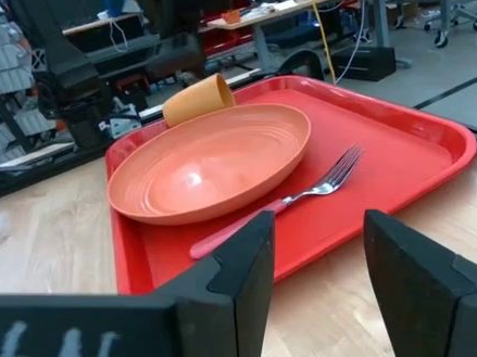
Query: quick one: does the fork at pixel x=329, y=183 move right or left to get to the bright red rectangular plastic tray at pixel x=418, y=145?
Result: right
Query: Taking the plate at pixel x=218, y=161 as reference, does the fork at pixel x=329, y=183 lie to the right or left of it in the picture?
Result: right
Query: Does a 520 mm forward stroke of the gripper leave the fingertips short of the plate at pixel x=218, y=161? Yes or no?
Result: no
